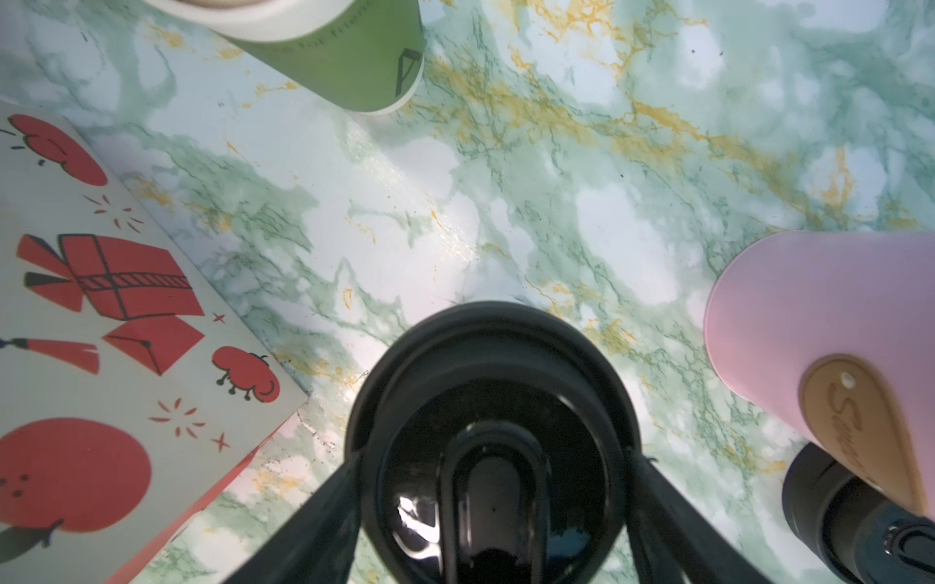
- At what distance from the camera does the black round lid at pixel (495, 432) appear in m? Round it. Reply in plain English.
- Relative to the camera, the black round lid at pixel (495, 432) sits at a depth of 0.08 m.
- wrist camera: gripper needs up or down to point at the black round lid at pixel (495, 432)? Reply in plain English.
- To aim directly at the black round lid at pixel (495, 432), the end effector must shift, in its own camera frame, up.
